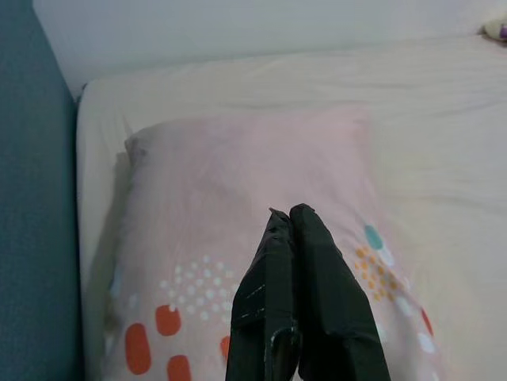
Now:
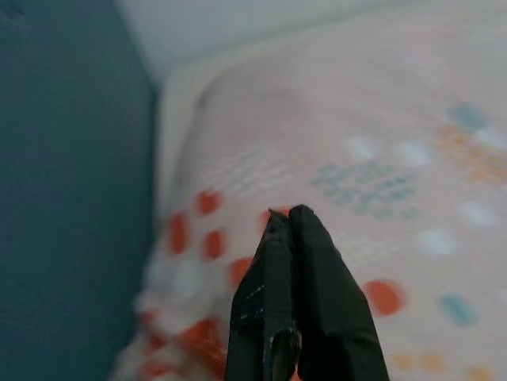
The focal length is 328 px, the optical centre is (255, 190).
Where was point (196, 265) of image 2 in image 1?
out of view
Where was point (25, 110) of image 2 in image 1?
out of view
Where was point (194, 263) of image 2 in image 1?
out of view
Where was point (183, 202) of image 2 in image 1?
[145, 325]
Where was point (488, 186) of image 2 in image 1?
[385, 315]
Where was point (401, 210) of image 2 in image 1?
hidden
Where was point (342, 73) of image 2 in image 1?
[285, 191]
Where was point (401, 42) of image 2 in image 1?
[329, 158]
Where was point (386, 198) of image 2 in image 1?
hidden
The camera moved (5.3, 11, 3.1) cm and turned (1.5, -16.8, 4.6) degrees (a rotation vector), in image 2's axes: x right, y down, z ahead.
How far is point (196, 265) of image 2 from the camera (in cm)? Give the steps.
Match in image 1: out of view, so can't triangulate
Depth by eye ≈ 20.0 cm
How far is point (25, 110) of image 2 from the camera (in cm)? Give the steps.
Match in image 1: out of view, so can't triangulate
Depth by eye ≈ 26.9 cm
